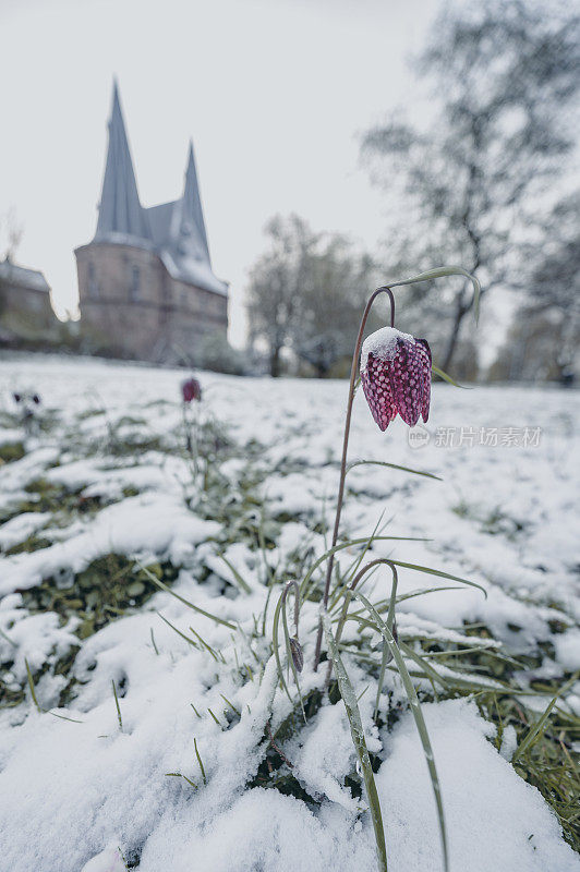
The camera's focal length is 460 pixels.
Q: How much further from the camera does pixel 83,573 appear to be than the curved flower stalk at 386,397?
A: 3.3cm
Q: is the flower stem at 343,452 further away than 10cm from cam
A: yep
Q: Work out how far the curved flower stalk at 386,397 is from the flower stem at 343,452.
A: 3.3cm
